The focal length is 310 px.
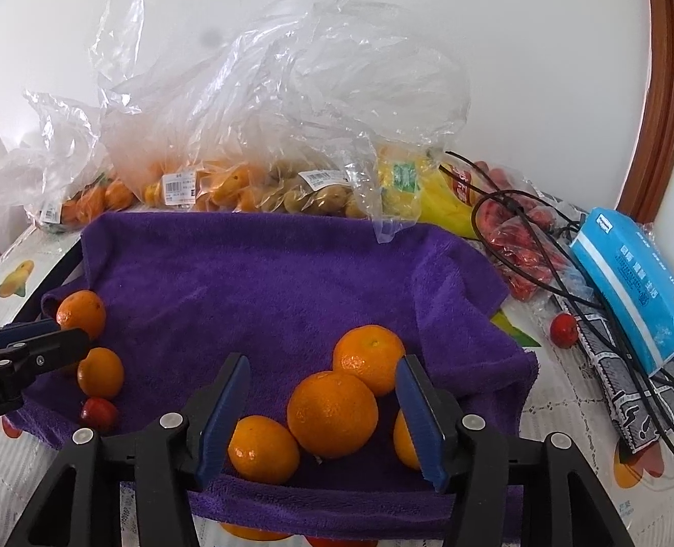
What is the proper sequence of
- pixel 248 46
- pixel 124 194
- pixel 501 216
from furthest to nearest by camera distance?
pixel 124 194
pixel 501 216
pixel 248 46

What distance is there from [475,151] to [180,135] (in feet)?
1.156

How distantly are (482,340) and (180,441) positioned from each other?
0.152 metres

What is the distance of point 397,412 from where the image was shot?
16.0 cm

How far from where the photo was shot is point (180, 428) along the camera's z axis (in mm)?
67

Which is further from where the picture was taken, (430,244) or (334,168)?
(334,168)

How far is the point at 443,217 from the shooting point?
0.282m

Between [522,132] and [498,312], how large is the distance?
0.277 m

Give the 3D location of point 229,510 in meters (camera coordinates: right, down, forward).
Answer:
(-0.046, 0.104, 0.103)

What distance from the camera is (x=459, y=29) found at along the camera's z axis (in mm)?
268

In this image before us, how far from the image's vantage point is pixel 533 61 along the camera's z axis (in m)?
0.272

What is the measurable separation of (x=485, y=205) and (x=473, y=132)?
14.0 centimetres

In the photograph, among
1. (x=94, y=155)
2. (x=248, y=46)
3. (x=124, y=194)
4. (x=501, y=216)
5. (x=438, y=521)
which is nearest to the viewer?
(x=438, y=521)

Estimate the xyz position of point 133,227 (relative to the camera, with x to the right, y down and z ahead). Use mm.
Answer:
(-194, -46, 254)

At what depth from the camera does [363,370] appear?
0.154 m

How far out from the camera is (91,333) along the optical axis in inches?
6.67

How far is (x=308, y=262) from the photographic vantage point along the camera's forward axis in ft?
0.846

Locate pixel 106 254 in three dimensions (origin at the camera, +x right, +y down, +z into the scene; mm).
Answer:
(-216, -19, 239)

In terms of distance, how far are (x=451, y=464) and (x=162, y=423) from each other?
7.5 centimetres

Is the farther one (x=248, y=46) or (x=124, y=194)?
(x=124, y=194)

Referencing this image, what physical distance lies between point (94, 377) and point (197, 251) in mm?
152

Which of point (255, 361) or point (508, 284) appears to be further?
point (508, 284)

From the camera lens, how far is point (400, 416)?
0.455 feet
